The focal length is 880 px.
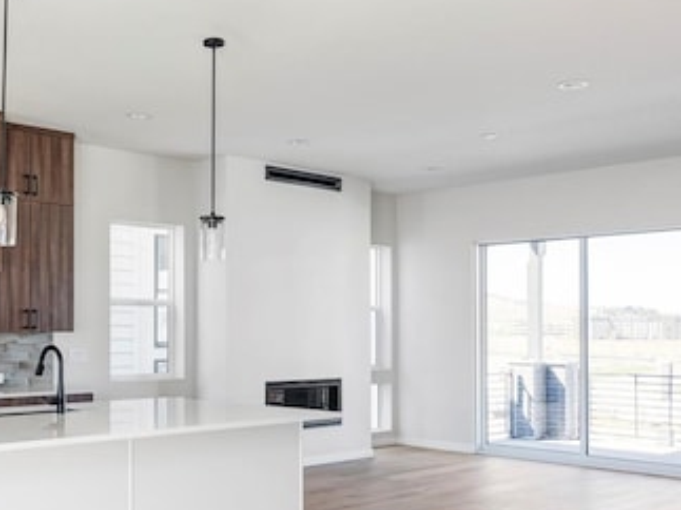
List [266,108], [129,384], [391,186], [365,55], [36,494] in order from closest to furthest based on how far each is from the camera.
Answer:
[36,494] < [365,55] < [266,108] < [129,384] < [391,186]

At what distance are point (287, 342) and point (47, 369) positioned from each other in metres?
2.21

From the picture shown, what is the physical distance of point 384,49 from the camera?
4708 millimetres

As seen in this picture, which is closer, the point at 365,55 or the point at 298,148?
the point at 365,55

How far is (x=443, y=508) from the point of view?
6.11m

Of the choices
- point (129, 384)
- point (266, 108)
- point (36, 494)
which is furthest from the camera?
point (129, 384)

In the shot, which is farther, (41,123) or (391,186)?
(391,186)

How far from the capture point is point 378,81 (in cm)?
531

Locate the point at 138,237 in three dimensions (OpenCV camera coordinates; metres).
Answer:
(-1.68, -0.15, 7.21)

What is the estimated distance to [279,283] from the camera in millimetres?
7706

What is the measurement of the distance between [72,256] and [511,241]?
442 centimetres

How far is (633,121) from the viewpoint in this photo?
6.54m

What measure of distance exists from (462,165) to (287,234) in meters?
1.66

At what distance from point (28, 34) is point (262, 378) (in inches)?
156

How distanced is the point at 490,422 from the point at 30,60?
603 cm

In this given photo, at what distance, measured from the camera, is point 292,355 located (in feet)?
25.5

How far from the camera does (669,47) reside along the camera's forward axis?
485 centimetres

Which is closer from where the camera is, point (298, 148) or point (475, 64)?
point (475, 64)

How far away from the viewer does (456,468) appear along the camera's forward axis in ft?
25.9

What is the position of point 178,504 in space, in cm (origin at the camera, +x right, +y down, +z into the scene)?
(-75, 116, 397)

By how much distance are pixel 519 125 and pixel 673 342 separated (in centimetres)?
269

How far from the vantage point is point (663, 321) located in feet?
26.4

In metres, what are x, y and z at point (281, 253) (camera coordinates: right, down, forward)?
(-0.52, -0.01, 7.74)
